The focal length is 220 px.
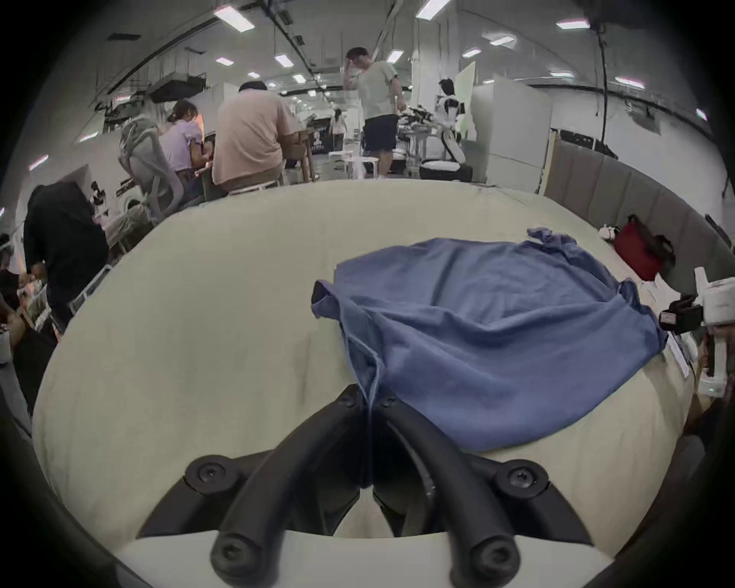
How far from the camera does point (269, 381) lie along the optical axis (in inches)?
7.08

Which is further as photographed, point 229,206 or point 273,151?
point 273,151

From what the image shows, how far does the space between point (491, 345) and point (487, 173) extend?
3.24m

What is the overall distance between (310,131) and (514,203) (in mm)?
1567

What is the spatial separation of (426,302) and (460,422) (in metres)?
0.13

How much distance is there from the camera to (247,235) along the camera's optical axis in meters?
0.43

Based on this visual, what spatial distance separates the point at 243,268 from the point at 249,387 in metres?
0.23

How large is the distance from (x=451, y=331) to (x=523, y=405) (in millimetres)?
97

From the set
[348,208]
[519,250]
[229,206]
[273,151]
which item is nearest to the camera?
[519,250]

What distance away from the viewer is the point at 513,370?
0.17 metres

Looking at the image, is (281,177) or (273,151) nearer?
(273,151)

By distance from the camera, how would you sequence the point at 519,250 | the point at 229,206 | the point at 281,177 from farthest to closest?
1. the point at 281,177
2. the point at 229,206
3. the point at 519,250

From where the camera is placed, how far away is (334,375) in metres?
0.19

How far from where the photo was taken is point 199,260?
361 mm

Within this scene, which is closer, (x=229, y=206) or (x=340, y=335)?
(x=340, y=335)

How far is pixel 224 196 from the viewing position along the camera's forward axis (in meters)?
1.09

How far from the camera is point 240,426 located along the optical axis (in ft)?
0.47

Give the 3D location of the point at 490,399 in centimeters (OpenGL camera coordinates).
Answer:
(9.9, -8.5, -14.6)

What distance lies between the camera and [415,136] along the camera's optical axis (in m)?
3.11

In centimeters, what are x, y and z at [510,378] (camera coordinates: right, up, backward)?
(12.8, -7.5, -16.0)

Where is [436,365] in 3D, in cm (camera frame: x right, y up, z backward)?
(5.3, -5.5, -15.8)

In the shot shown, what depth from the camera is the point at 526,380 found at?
0.16 meters

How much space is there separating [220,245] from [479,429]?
0.53 m
